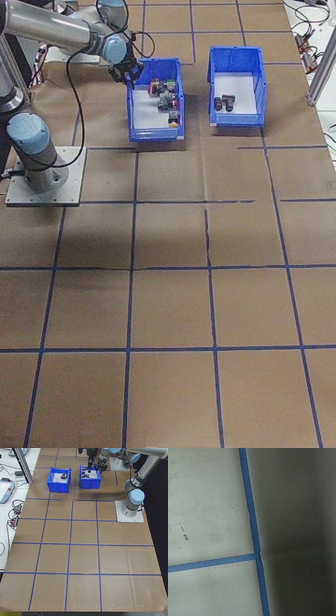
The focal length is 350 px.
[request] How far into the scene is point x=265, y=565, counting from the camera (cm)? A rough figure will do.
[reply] 53 centimeters.
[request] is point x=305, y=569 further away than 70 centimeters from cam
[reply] No.
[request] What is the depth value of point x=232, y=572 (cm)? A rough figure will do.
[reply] 53 centimeters.
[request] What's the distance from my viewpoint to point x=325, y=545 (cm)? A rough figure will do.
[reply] 53 centimeters.
